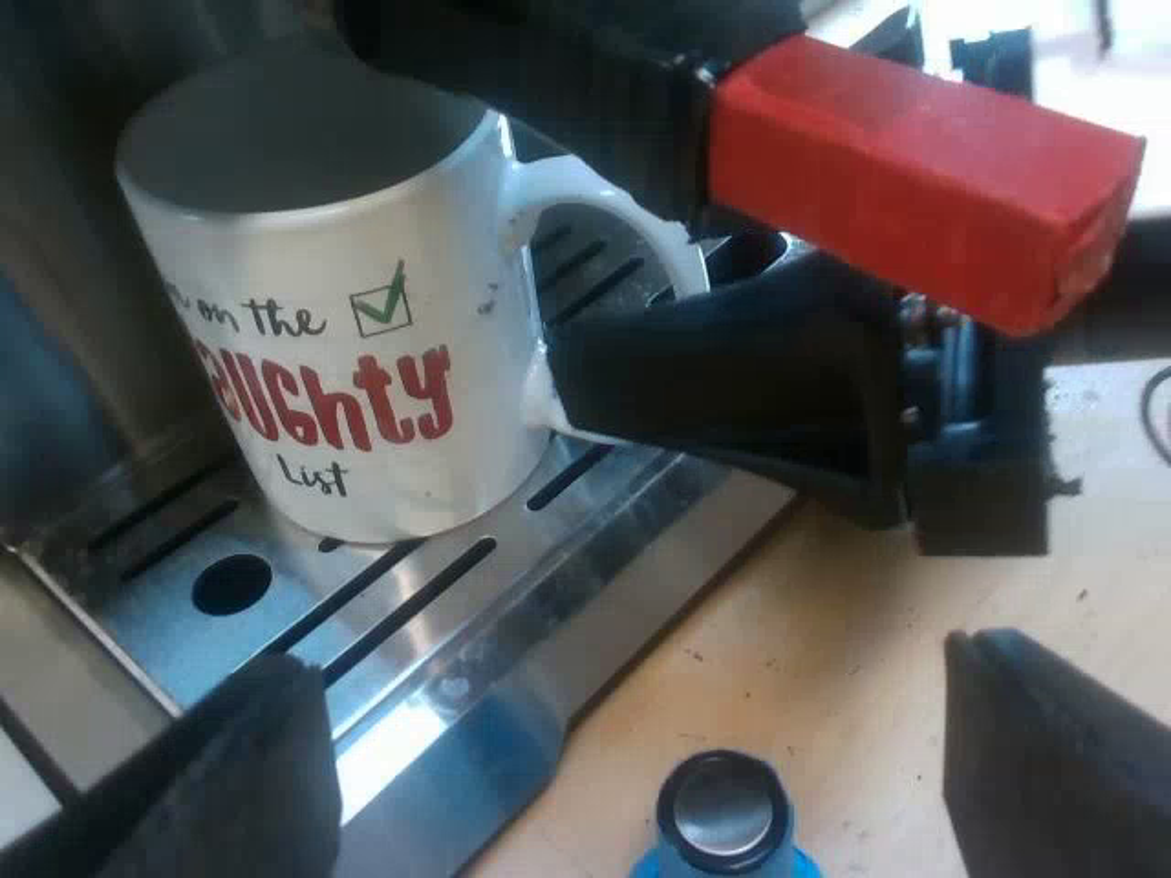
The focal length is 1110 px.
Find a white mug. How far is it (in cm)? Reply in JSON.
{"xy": [335, 211], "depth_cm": 20.9}
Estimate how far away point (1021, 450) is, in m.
0.154
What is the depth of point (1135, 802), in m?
0.081
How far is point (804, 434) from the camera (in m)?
0.192
